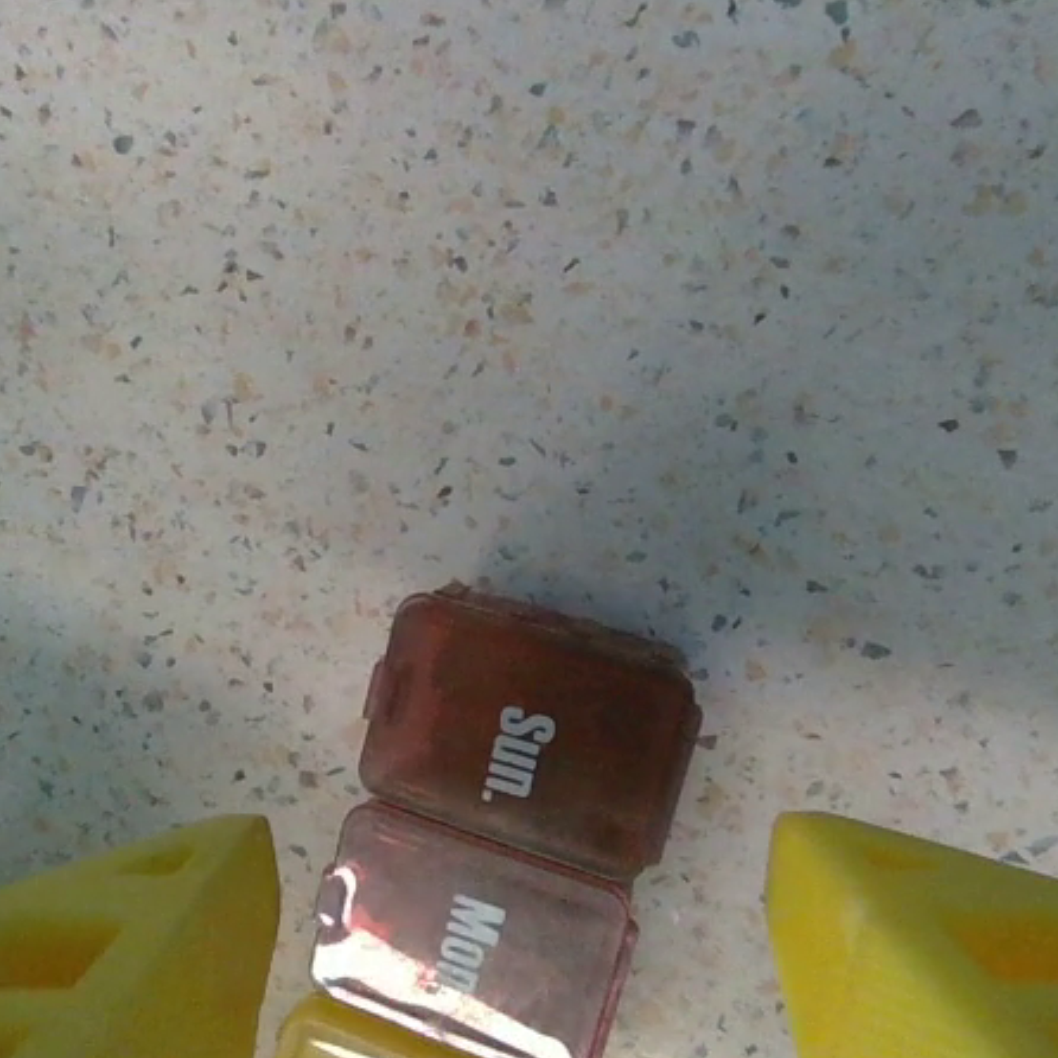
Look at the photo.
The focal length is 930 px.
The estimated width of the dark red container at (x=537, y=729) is 1.1 inches.
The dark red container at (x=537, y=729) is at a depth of 4.5 inches.
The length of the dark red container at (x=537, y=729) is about 1.6 inches.
